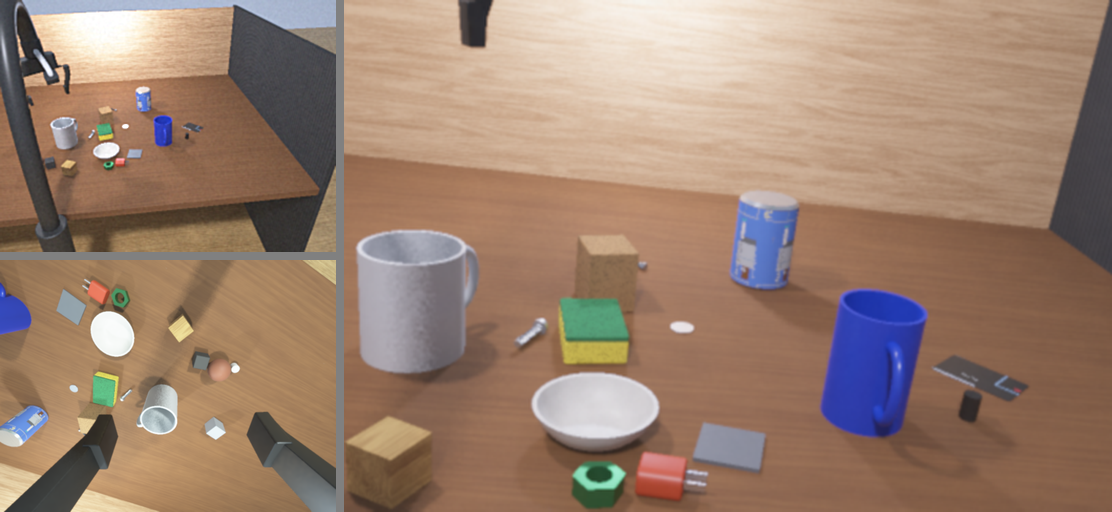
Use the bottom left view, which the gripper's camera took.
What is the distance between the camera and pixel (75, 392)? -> 479 millimetres.
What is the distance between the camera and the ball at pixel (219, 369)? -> 359 millimetres.
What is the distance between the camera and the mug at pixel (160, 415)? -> 462 millimetres.
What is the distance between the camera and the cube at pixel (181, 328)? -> 332 millimetres.
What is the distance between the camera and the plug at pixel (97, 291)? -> 322 millimetres.
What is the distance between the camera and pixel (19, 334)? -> 402 millimetres.
